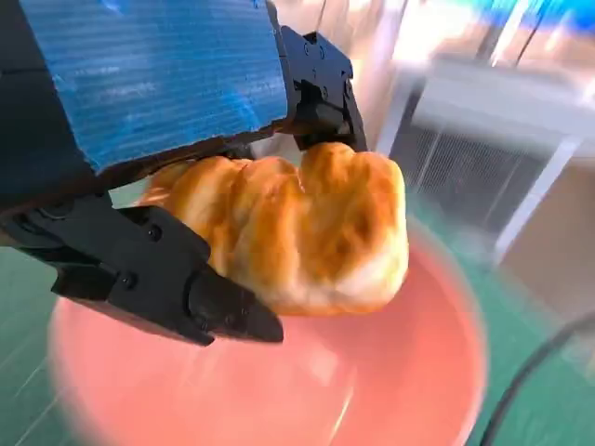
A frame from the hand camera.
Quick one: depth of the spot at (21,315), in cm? 25.0 cm
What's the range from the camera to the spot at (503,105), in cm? 87.4 cm
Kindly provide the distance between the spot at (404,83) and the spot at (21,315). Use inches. 37.4 in
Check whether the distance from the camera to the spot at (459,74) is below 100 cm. Yes
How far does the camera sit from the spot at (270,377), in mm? 234 mm
